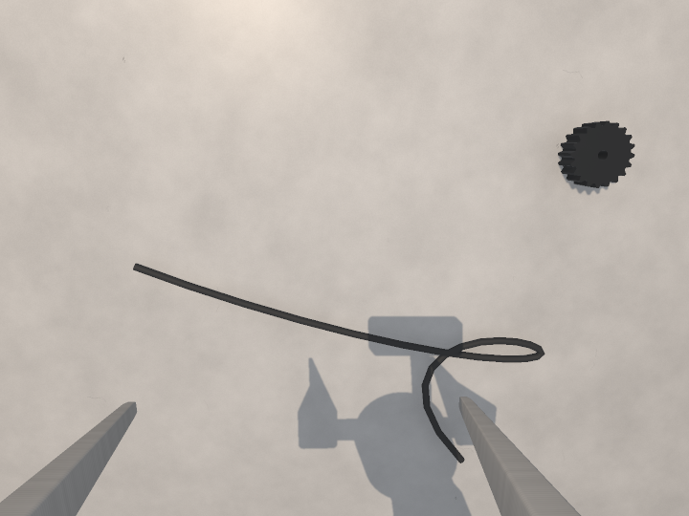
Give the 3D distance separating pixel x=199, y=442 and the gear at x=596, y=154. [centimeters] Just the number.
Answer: 40.5
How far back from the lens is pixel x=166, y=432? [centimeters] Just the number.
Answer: 40.1
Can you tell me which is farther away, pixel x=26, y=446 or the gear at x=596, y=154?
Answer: pixel x=26, y=446
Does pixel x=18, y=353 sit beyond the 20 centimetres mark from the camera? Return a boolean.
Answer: True
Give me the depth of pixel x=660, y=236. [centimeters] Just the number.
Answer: 37.4
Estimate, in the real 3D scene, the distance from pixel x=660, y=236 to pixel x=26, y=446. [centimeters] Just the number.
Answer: 57.3
